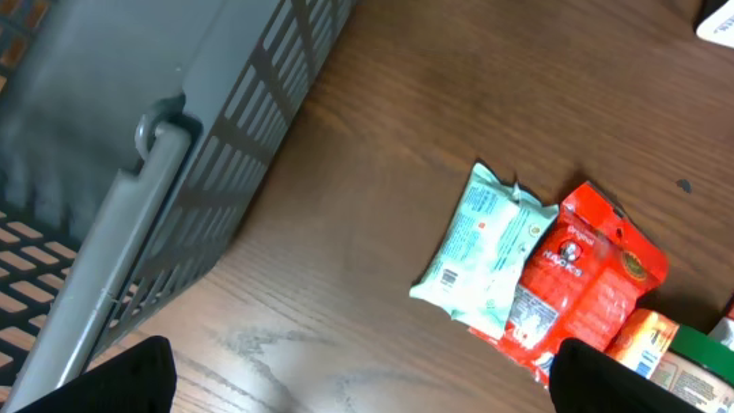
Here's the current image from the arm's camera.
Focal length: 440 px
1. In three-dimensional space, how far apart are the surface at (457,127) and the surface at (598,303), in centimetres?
The distance is about 19.4 cm.
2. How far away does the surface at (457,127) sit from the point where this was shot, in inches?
Looks like 16.2 in.
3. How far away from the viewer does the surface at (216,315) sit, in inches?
The surface at (216,315) sits about 15.9 in away.
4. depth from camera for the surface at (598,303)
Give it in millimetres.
About 369 mm from the camera.
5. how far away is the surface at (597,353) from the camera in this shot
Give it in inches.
I'd say 3.3 in.
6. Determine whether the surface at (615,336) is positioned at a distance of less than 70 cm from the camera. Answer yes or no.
Yes.
